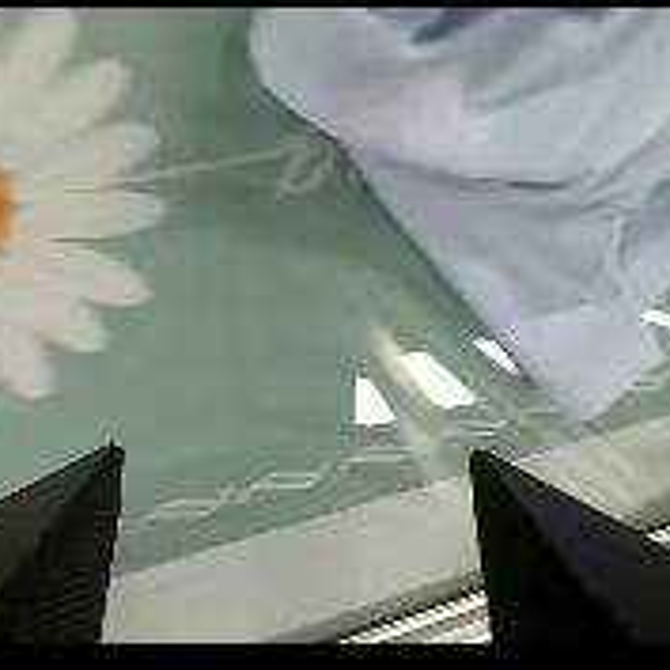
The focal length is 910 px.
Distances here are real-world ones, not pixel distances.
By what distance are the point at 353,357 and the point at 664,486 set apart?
16.2 cm

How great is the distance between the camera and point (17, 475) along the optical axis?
27.4cm

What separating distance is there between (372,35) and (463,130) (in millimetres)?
43

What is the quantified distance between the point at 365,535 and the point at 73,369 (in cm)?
12.6

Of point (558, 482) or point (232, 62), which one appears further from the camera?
point (558, 482)

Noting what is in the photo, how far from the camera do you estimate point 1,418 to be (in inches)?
10.45

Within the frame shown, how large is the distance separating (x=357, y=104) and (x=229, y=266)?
62 mm

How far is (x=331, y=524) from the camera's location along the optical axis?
324 millimetres

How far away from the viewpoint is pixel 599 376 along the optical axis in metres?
0.343

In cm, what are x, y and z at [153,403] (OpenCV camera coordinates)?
(-5.7, 2.1, 28.2)

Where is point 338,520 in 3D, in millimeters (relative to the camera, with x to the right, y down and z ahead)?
(1, 66, 325)

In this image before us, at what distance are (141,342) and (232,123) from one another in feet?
0.232

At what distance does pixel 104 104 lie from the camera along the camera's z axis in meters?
0.247

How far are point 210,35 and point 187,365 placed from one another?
0.098 metres

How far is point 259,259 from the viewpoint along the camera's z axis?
27.9cm

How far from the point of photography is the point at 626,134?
0.308 metres

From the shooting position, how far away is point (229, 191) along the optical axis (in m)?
0.268

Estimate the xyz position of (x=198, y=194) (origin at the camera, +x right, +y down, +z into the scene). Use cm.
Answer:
(-4.0, -4.1, 26.5)

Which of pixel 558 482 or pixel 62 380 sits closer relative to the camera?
pixel 62 380

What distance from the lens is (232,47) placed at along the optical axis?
0.255 m
